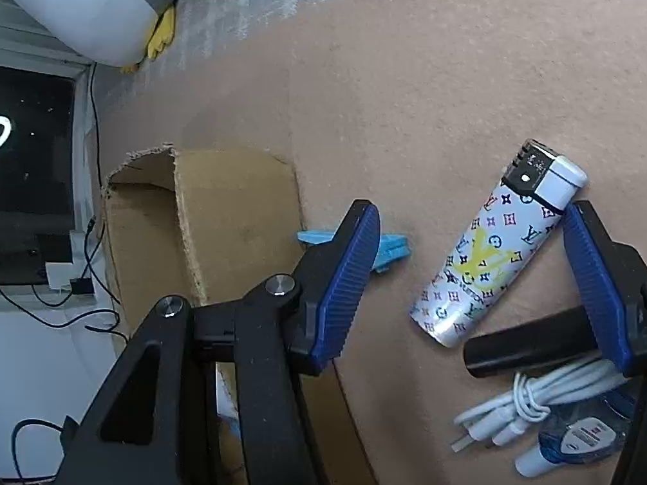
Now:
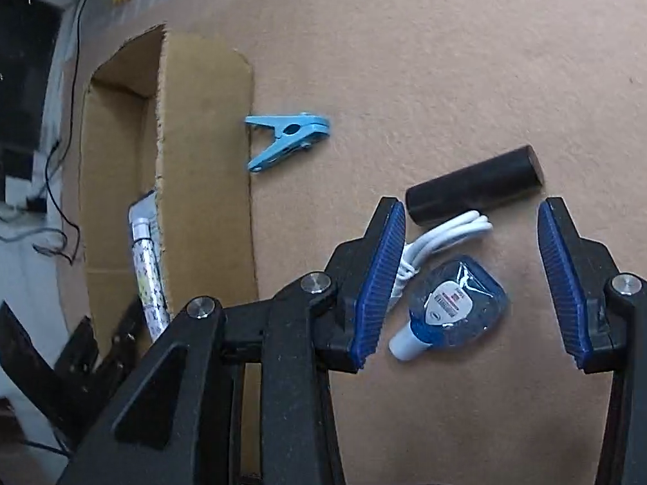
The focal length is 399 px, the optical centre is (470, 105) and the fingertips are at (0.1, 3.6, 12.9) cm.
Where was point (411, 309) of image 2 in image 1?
[541, 437]
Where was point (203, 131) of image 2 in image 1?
[251, 265]
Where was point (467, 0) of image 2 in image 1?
[570, 73]
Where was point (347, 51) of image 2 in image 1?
[413, 148]
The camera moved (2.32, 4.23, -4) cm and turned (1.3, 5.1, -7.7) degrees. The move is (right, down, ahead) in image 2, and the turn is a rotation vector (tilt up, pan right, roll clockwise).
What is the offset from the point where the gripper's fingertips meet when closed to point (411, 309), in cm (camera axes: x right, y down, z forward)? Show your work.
Match in image 1: (541, 437)
Lens distortion: too large to triangulate
Depth ≈ 14.3 cm
Right of the camera ≈ -2.3 cm
Down from the camera ≈ 8.2 cm
From the fingertips = (right, down, depth) − fingertips = (-2.3, 8.2, 14.3) − (0.1, 3.6, 12.9) = (-2.4, 4.6, 1.4) cm
Is that point where the fingertips would close? no
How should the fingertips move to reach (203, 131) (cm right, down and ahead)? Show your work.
Match in image 1: (251, 265)
Lens distortion: too large to triangulate
Depth ≈ 16.2 cm
Right of the camera ≈ -13.0 cm
Down from the camera ≈ 1.3 cm
From the fingertips = (right, down, depth) − fingertips = (-13.0, 1.3, 16.2) − (0.1, 3.6, 12.9) = (-13.1, -2.3, 3.3) cm
Is that point where the fingertips would close? no
